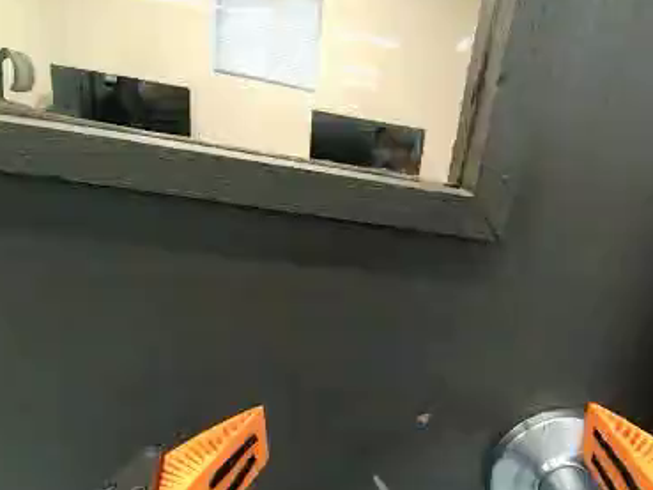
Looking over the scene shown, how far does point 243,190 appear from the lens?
0.646ft

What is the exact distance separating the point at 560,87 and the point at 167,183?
176 mm

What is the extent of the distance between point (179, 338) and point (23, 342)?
68mm

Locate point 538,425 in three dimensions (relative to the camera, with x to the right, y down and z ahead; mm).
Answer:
(122, 105, 217)

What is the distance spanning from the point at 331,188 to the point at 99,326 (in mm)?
128

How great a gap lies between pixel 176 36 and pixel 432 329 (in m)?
0.17

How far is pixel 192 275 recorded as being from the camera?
214mm

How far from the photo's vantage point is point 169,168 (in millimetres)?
196

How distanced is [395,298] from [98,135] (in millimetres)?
139

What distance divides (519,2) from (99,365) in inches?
9.99

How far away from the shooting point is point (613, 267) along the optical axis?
20.3 centimetres

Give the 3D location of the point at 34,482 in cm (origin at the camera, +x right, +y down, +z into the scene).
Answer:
(-15.4, 12.7, 23.8)

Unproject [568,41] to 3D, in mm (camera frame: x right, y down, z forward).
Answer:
(107, -90, 186)

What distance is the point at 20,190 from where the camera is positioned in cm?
20.9

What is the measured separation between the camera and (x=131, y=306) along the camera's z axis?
218mm

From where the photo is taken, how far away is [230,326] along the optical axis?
218 millimetres

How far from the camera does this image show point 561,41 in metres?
0.19

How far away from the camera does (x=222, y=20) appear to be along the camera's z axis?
8.20 inches
